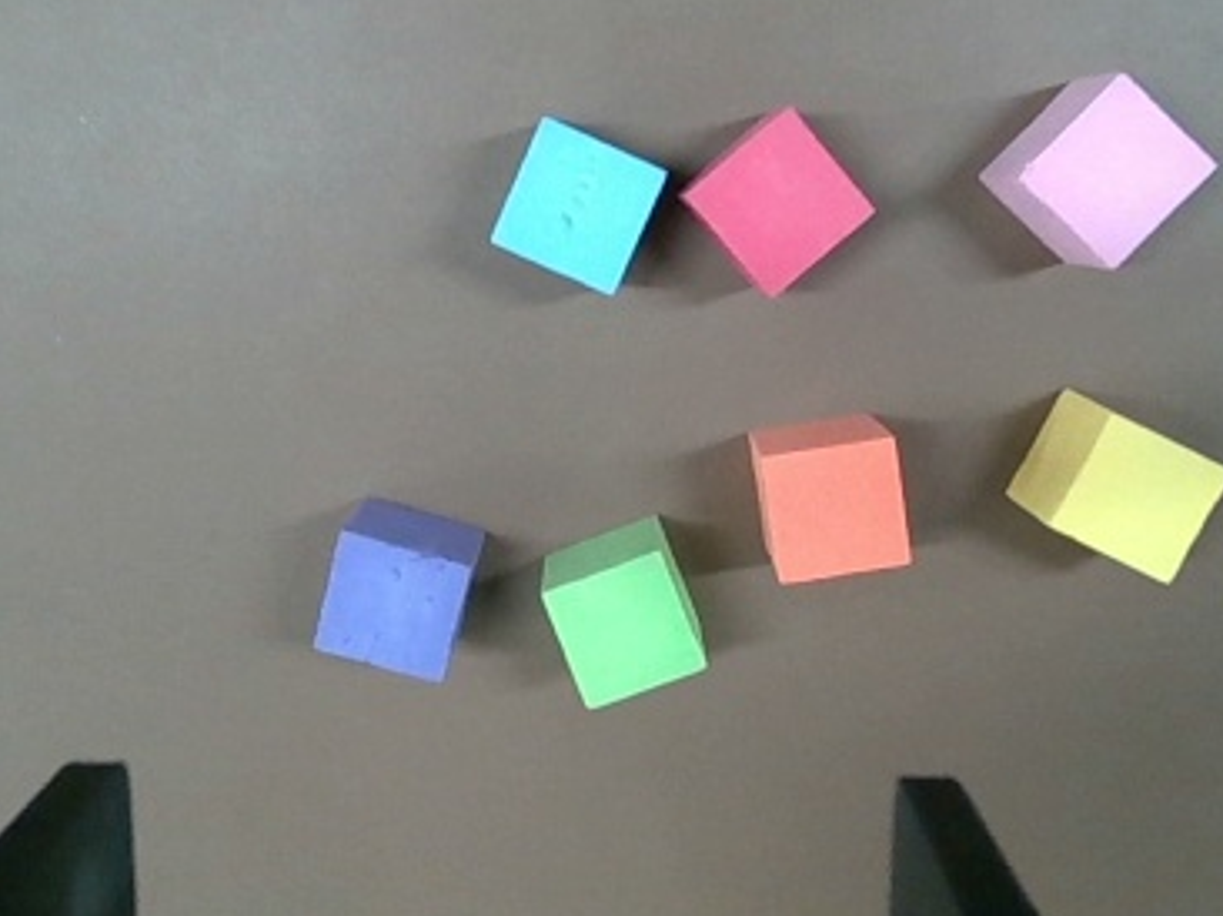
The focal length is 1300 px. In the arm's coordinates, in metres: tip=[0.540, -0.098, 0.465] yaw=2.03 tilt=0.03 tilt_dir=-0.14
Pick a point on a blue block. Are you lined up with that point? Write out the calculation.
Blue block: at (579, 198)
Going straight down, the gripper lands at: (589, 377)
Gap right in the image ≈ -0.001 m
Gap up in the image ≈ 0.085 m
Image right, in the arm's axes = (cos(yaw), sin(yaw)) = (cos(2.03), sin(2.03)) = (-0.443, 0.896)
Image up, in the arm's axes = (-sin(yaw), cos(yaw)) = (-0.896, -0.443)
Move = gap right × image right + gap up × image up = -0.001 × (-0.443, 0.896) + 0.085 × (-0.896, -0.443) = (-0.076, -0.039) m
Target = tip + move = (0.540, -0.098) + (-0.076, -0.039) = (0.464, -0.137) m
Distance to move = √((-0.076)² + (-0.039)²) = 0.085 m
Lined up (within 0.02 m)? 0.085 ≥ 0.02, so no
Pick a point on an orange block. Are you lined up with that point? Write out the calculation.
Orange block: at (827, 476)
Going straight down, the gripper lands at: (589, 377)
Gap right in the image ≈ 0.107 m
Gap up in the image ≈ -0.039 m
Image right, in the arm's axes = (cos(yaw), sin(yaw)) = (cos(2.03), sin(2.03)) = (-0.443, 0.896)
Image up, in the arm's axes = (-sin(yaw), cos(yaw)) = (-0.896, -0.443)
Move = gap right × image right + gap up × image up = 0.107 × (-0.443, 0.896) + (-0.039) × (-0.896, -0.443) = (-0.012, 0.113) m
Target = tip + move = (0.540, -0.098) + (-0.012, 0.113) = (0.528, 0.015) m
Distance to move = √((-0.012)² + 0.113²) = 0.114 m
Lined up (within 0.02 m)? 0.114 ≥ 0.02, so no
